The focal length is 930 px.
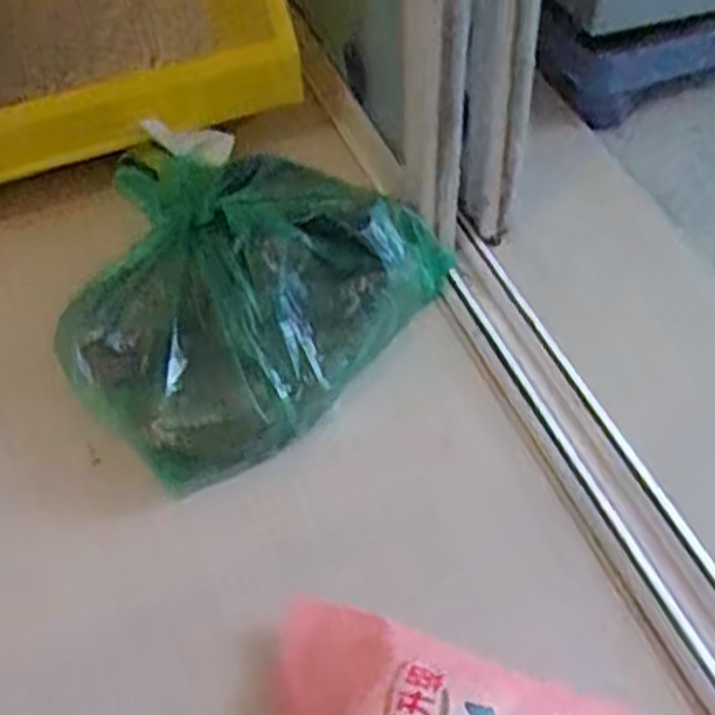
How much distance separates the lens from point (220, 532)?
27.49 inches

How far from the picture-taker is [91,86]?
2.484ft

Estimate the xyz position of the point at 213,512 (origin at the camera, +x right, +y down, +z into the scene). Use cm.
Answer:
(-10.7, 11.5, 69.5)

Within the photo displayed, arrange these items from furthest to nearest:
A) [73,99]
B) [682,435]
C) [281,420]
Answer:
[682,435] > [73,99] > [281,420]

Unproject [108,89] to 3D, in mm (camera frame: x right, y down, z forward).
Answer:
(-202, -216, 739)

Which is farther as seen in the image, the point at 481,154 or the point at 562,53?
the point at 562,53

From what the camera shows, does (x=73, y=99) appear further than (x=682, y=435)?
No

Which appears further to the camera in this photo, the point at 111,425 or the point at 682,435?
the point at 682,435

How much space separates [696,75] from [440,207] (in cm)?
36.4

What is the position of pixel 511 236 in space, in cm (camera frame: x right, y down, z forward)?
(13.7, -10.7, 82.4)

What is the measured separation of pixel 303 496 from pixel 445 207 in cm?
25.8

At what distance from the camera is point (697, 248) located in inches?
31.69

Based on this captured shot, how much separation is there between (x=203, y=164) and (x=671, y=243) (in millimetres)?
409

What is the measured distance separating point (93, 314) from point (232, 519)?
185 millimetres

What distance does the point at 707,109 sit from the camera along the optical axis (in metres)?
0.91

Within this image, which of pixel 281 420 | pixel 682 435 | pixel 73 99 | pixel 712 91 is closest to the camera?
pixel 281 420

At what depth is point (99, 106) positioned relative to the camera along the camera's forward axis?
0.74 metres

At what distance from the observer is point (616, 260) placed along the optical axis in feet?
2.71

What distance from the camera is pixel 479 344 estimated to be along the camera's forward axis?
2.564ft

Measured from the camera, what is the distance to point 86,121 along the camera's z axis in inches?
29.49

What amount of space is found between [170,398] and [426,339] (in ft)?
0.71

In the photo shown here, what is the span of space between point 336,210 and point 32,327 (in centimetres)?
37.7

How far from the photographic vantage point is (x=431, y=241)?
0.76 meters
